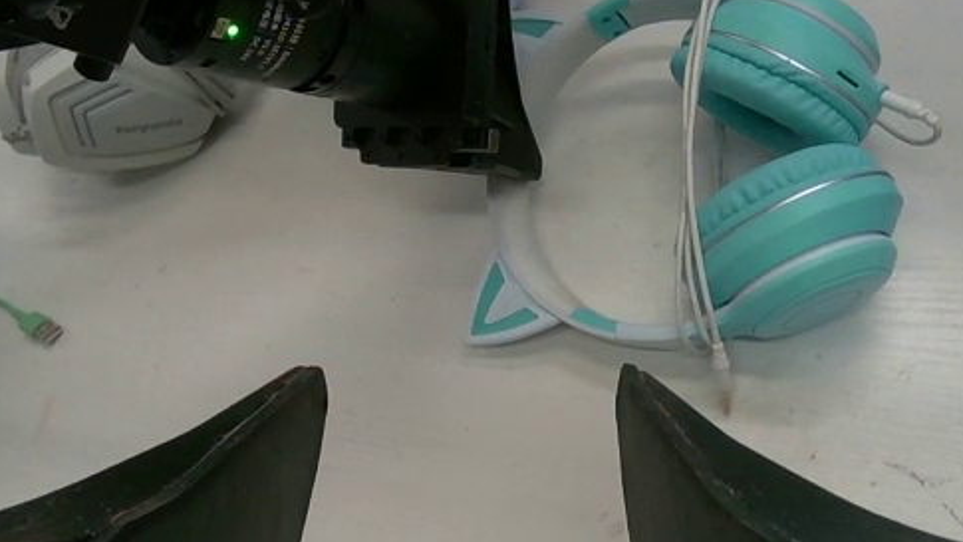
(1) How far must the end effector move forward until its tips are level with the ear cup at (799, 233)? Measure in centimetres.
Solution: 12 centimetres
(2) How far in front of the tool tip does the headphones at (139, 118) sit along the gripper's axis, ignoring sideways offset? Measure in centimetres.
Solution: 29 centimetres
(3) State whether the headphones at (139, 118) appears left or right of the gripper.
Solution: left
(4) Horizontal alignment with the ear cup at (799, 233) requires moving which way, left or right?
Solution: right
